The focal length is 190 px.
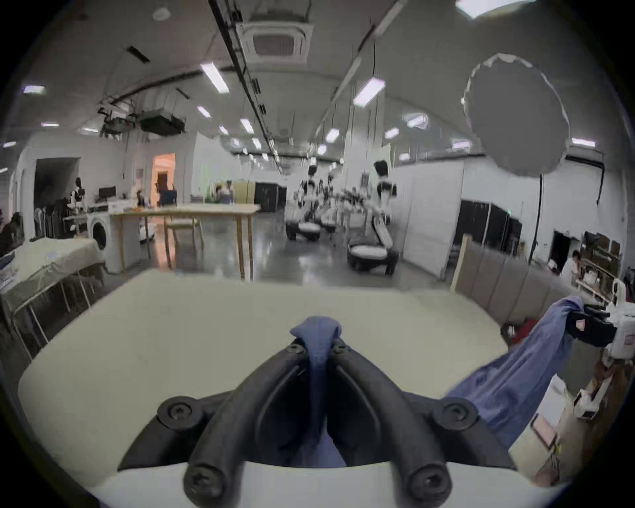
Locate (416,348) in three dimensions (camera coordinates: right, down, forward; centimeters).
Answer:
(35.1, 33.3, 55.5)

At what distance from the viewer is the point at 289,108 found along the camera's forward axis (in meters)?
6.471

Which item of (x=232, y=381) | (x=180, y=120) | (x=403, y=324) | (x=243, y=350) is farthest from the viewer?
(x=180, y=120)

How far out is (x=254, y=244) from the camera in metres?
3.344

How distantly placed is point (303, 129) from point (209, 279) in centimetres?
881.4

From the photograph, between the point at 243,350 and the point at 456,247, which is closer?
the point at 243,350

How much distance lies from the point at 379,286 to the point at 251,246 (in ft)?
5.336

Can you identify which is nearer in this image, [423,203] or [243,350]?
[243,350]

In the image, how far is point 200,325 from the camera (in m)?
0.548

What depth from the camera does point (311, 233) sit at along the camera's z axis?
364.9 centimetres

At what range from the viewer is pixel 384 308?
0.820m

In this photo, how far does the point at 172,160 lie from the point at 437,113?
996.9cm

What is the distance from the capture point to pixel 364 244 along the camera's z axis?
2554 millimetres

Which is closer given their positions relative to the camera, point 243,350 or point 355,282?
point 243,350

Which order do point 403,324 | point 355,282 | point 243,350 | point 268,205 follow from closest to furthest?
point 243,350
point 403,324
point 355,282
point 268,205

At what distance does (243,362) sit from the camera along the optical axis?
0.443m

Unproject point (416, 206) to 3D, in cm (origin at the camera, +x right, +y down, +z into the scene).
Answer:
(168.9, -81.5, 285.7)

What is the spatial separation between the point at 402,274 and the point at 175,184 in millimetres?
7244

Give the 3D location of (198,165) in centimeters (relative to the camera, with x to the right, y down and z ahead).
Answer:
(-422.8, -315.3, 532.6)

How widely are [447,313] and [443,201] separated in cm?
224.1

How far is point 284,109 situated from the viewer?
6.529 metres

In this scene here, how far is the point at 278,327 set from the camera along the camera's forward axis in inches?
24.66

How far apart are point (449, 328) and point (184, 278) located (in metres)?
1.322
